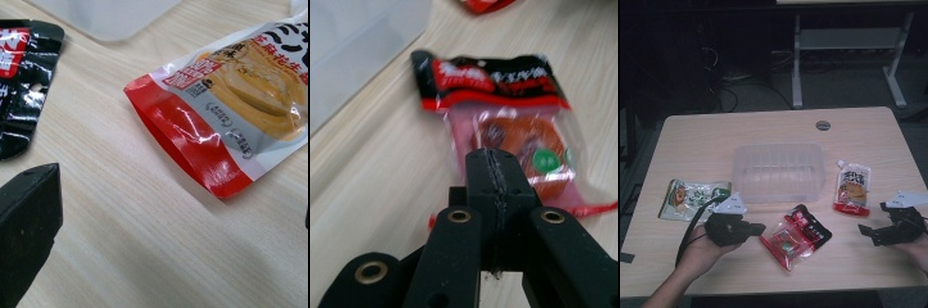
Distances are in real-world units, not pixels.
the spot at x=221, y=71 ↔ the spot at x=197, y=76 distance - 14 mm.
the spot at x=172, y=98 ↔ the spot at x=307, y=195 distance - 84 mm.
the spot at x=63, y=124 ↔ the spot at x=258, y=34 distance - 138 mm.
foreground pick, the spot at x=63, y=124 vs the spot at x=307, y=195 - The spot at x=307, y=195.
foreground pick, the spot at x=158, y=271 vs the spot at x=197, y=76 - The spot at x=158, y=271.
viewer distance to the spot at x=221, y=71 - 159 mm.
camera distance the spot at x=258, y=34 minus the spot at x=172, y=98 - 28 mm.
